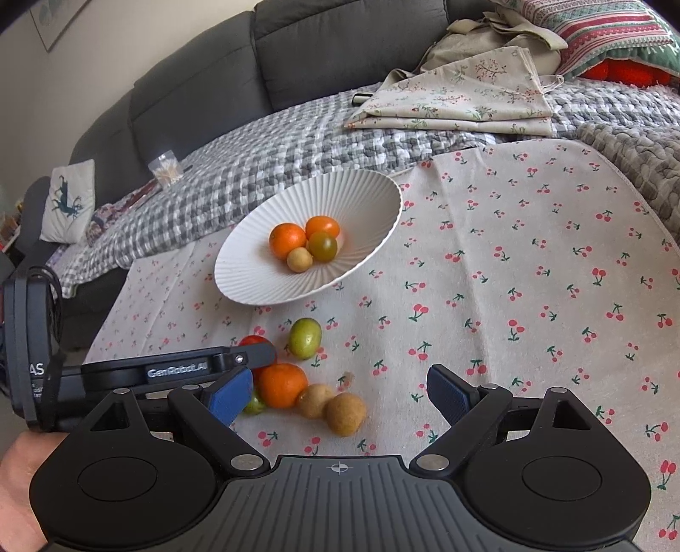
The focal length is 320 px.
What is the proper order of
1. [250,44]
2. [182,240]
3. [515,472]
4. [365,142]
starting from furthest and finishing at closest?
[250,44], [182,240], [365,142], [515,472]

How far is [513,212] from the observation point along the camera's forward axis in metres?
0.27

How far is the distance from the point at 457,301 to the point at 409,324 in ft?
0.14

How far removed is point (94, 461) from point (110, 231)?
91.5 cm

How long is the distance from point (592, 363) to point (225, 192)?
52.1 centimetres

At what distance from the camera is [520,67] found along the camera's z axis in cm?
35.3

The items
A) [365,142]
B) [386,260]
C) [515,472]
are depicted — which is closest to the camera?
[515,472]

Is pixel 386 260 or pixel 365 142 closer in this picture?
pixel 386 260

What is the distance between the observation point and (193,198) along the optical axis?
50.4 centimetres

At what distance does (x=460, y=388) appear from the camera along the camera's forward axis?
0.315 feet

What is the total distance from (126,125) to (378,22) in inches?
39.69

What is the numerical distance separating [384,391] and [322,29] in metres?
0.91

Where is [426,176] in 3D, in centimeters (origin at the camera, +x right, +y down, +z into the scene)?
(10.2, -14.3, 35.7)

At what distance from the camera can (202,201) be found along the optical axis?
494 mm

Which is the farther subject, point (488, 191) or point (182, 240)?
point (182, 240)

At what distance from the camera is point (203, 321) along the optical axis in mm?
348

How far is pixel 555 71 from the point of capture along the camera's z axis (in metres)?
0.35

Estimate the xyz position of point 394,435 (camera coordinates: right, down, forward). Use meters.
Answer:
(0.034, 0.089, 0.185)

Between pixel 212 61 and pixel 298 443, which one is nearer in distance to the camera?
pixel 298 443

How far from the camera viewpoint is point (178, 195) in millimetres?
529

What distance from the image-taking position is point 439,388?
0.11 m

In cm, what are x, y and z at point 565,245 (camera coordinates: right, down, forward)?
(19.2, -4.2, 22.0)

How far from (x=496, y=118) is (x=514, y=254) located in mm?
232
